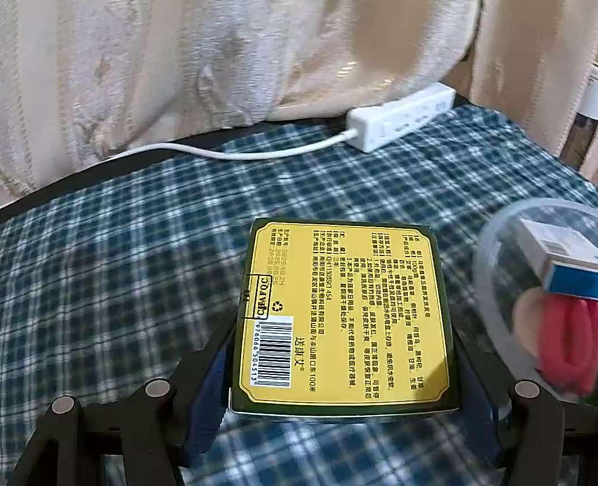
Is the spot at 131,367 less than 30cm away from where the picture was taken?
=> yes
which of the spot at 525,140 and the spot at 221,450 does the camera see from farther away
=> the spot at 525,140
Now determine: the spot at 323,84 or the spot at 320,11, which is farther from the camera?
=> the spot at 323,84
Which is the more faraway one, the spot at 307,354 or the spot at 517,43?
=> the spot at 517,43
